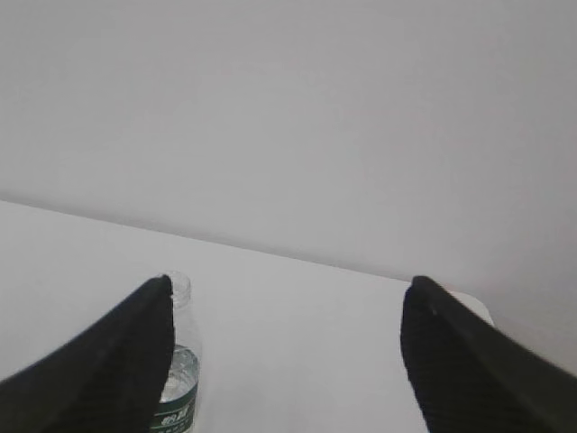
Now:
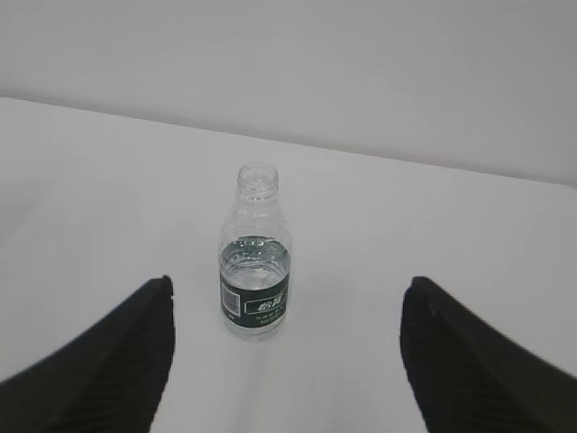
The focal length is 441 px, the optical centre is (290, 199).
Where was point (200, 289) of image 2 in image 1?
hidden
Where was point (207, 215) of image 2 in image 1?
hidden
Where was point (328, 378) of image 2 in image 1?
out of view
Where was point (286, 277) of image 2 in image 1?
[194, 386]
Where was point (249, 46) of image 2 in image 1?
[180, 151]
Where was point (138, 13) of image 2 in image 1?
[73, 114]
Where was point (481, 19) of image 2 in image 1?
[385, 145]
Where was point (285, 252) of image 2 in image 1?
[195, 360]
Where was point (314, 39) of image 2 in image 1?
[241, 149]
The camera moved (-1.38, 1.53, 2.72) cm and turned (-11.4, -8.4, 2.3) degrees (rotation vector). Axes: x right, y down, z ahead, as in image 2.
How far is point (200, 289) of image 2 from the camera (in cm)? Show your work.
Match in image 1: hidden, so can't triangulate
Depth by eye ≈ 44.2 cm
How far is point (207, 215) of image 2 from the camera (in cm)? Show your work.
Match in image 1: hidden, so can't triangulate
Depth by eye ≈ 52.2 cm
